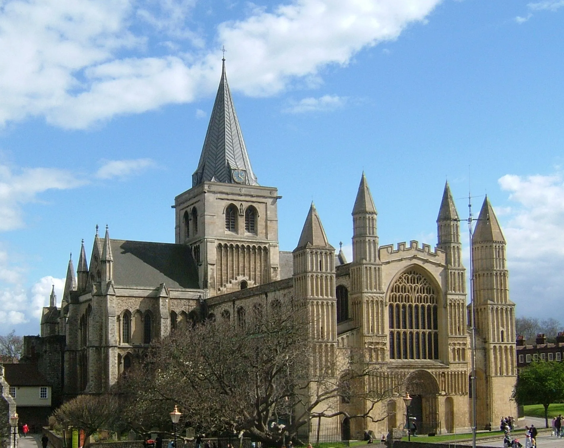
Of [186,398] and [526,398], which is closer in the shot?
[186,398]

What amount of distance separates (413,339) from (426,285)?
3.96 m

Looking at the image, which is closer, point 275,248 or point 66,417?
point 66,417

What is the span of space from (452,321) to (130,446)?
27.1 m

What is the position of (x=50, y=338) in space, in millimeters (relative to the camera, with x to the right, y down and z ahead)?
(-19187, 9464, 77062)

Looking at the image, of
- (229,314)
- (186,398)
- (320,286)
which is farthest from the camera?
(229,314)

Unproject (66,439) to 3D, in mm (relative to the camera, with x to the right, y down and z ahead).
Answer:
(-12592, 12610, 54406)

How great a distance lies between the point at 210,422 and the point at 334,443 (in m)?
10.6

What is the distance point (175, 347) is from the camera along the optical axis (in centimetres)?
5247

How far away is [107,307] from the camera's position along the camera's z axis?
2763 inches

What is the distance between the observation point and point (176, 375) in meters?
52.1

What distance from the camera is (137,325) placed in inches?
2837

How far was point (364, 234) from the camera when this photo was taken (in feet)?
201

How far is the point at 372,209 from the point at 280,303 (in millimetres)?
8790

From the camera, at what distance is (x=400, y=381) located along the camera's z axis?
6047 centimetres

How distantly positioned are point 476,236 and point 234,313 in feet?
61.9

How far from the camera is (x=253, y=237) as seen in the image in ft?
257

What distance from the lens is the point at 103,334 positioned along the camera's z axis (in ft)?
231

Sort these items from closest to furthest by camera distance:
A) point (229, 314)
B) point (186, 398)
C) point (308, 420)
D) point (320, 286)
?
point (308, 420) < point (186, 398) < point (320, 286) < point (229, 314)

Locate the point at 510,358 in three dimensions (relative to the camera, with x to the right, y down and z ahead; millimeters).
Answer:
(16526, 9752, 67500)

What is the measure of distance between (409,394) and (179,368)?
2014cm

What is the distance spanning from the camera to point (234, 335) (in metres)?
52.1

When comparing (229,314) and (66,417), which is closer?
(66,417)
